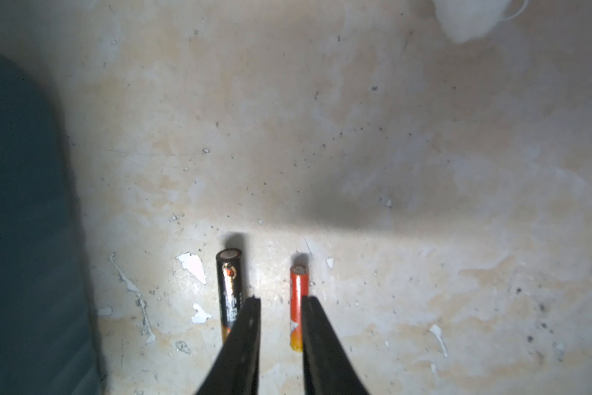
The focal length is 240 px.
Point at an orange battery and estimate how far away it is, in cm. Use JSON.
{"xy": [300, 271], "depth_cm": 12.9}
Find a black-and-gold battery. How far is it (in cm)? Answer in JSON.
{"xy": [230, 272], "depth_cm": 12.5}
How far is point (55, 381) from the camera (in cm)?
11.3
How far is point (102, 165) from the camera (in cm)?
13.6
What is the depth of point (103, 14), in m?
0.125
